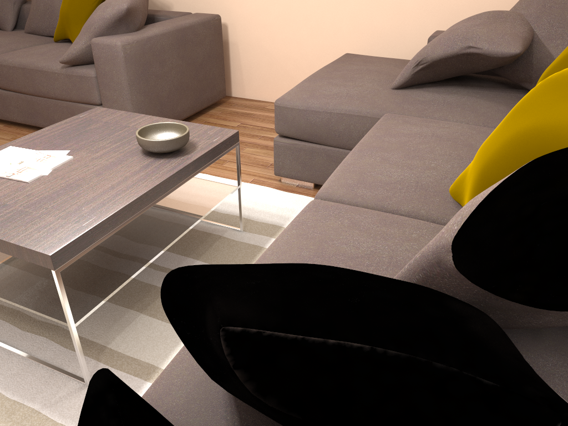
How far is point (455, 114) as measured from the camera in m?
2.47

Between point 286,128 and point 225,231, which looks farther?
point 286,128

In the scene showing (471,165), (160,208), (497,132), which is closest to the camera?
(497,132)

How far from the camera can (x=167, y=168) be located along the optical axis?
1.93 m

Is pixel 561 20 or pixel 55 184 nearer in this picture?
pixel 55 184

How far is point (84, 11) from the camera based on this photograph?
146 inches

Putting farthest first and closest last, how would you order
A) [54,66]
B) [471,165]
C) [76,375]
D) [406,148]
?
[54,66] > [406,148] > [76,375] > [471,165]

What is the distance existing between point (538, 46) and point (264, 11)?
2289 millimetres

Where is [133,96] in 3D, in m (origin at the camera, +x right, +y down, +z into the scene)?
(-1.01, -0.78, 3.31)

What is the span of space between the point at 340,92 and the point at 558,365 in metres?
2.02

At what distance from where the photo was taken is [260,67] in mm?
4368

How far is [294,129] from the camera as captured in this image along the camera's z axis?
2811mm

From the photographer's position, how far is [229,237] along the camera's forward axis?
251cm

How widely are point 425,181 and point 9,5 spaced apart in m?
4.46

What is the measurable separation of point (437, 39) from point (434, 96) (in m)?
0.30

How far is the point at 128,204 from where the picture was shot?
1.69 m

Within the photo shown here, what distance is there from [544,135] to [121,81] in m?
2.74

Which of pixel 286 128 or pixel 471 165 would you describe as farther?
pixel 286 128

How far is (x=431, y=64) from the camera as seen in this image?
103 inches

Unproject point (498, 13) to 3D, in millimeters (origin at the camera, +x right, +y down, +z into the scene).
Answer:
(1174, -1090, 2688)

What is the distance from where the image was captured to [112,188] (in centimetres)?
178

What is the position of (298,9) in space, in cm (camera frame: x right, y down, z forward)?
(12, -165, 398)

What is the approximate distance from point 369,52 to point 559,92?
8.98 ft
